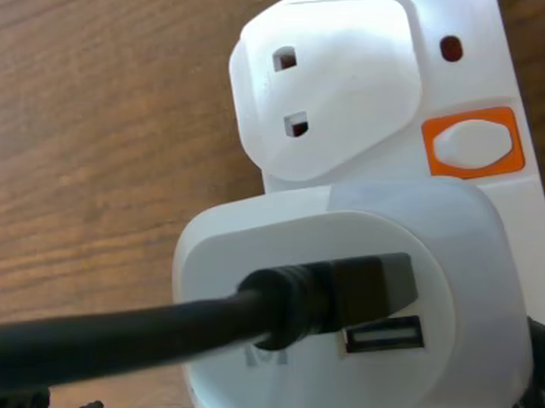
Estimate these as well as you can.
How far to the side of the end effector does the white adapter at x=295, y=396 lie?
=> 0.3in to the right
